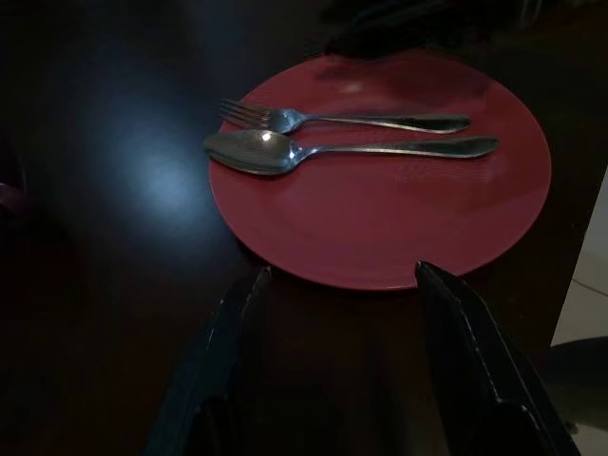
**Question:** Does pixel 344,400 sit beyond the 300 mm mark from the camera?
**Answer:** No

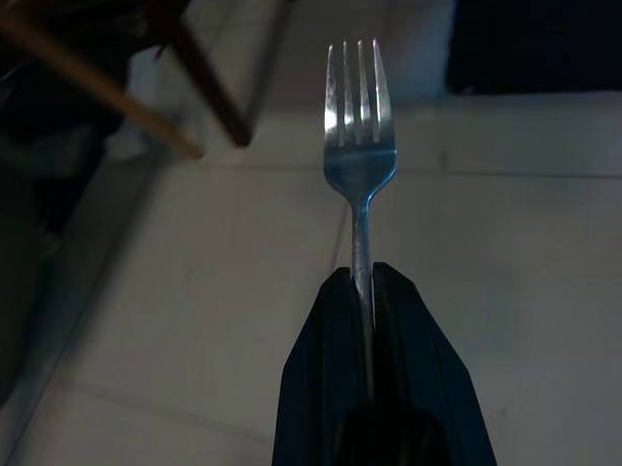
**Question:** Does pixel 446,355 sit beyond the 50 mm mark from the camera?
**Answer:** Yes

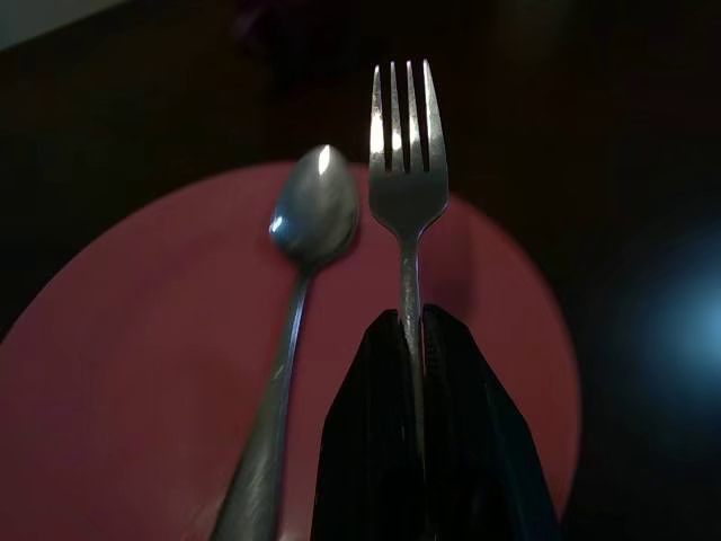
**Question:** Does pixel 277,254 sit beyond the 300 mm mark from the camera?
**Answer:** No

